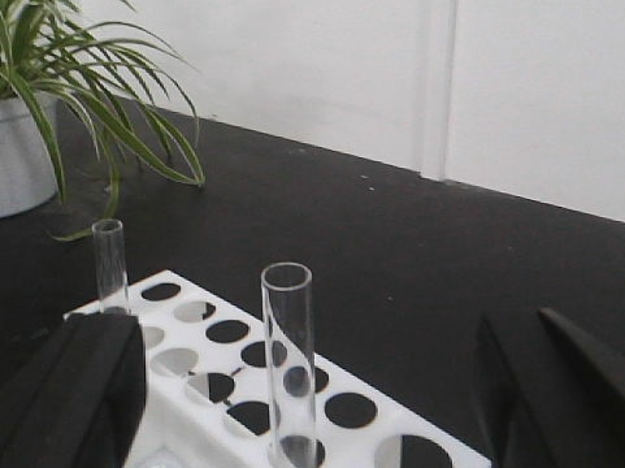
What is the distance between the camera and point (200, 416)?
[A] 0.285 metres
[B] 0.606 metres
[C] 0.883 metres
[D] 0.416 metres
[A]

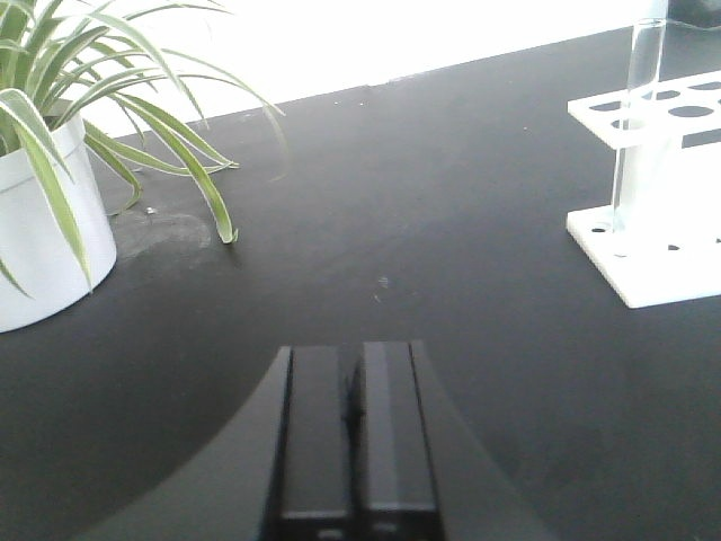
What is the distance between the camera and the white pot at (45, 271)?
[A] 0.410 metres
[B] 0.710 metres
[A]

